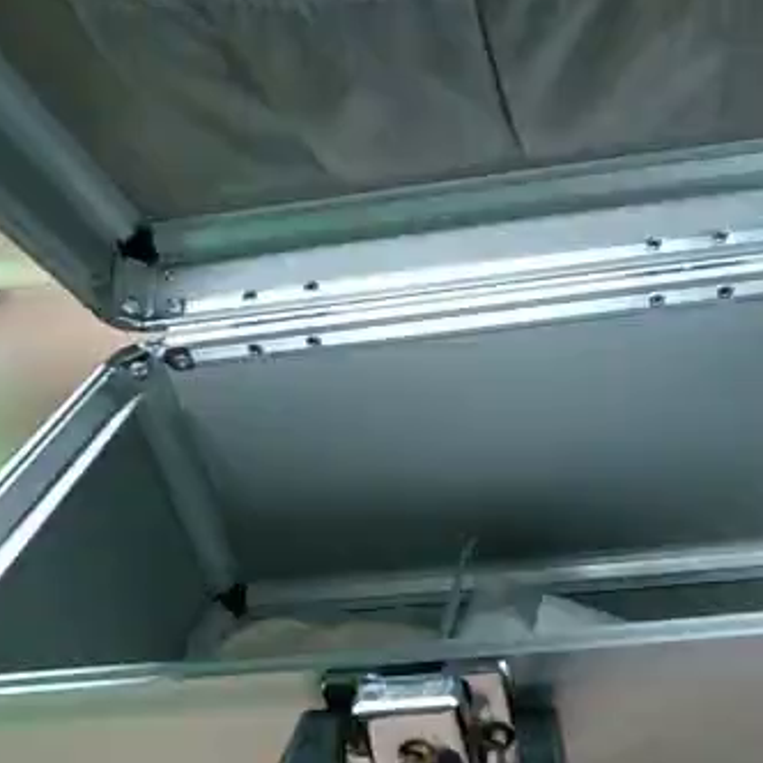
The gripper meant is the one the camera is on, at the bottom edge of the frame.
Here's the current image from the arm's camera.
The alignment correction needed for the latch at [435, 748] in the tool frame is 0.001 m right and 0.006 m up.
